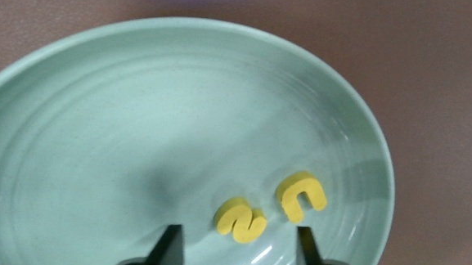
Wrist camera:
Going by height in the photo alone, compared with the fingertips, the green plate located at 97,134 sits higher.
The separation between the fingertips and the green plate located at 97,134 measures 87 millimetres.
